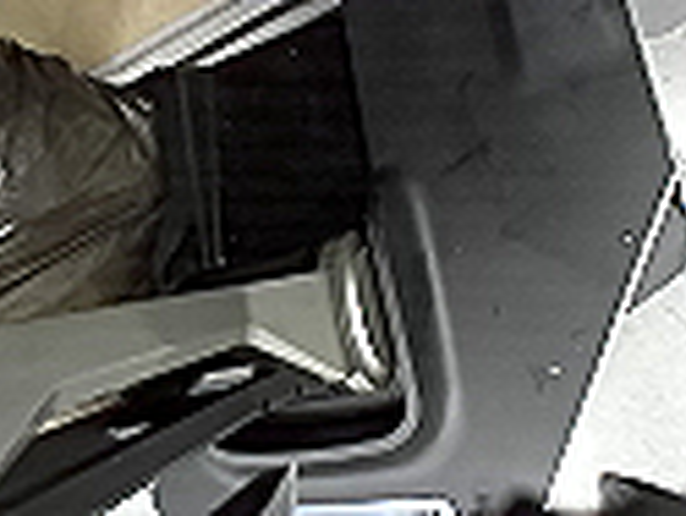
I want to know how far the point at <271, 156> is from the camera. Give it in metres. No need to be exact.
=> Its depth is about 0.47 metres.
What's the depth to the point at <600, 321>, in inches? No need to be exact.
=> It's roughly 14 inches from the lens.
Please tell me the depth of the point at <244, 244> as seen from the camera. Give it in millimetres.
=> Somewhere near 485 millimetres.
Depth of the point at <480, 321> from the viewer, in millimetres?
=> That's 380 millimetres.
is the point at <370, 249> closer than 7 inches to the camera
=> nope
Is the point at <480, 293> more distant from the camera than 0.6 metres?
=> nope
